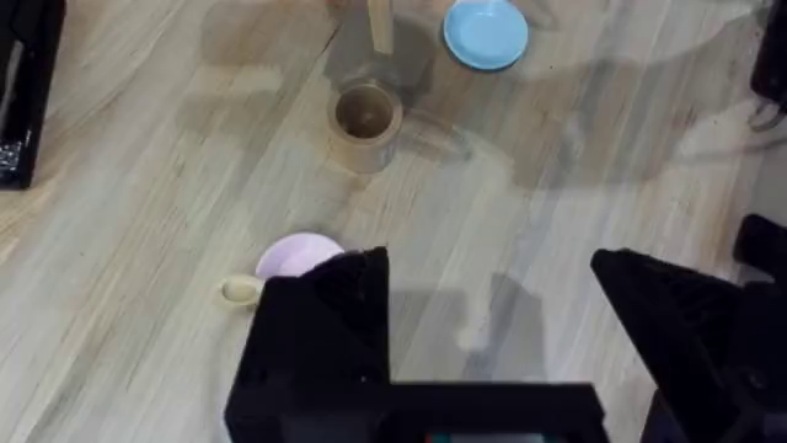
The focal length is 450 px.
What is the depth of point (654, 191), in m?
0.403
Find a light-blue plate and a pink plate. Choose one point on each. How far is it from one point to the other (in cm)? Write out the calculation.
Light-blue plate: pixel (485, 25), depth ≈ 42.3 cm
Pink plate: pixel (301, 250), depth ≈ 36.2 cm
Offset across the image ≈ 26.4 cm
Depth offset = 42.3 − 36.2 = 6.1 cm
Total distance = √(offset across the image² + depth offset²) = √(26.4² + 6.1²) = 27.1 cm
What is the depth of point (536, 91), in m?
0.417
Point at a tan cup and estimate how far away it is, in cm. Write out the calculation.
Position in the image: (364, 106)
Opposite edges: (365, 81), (365, 172)
Apparent span = 172 − 81 = 91 px
True span ≈ 7.4 cm
Depth = focal length × true span ÷ apparent span = 450 × 7.4 ÷ 91 = 36.6 cm
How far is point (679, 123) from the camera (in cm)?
41.9
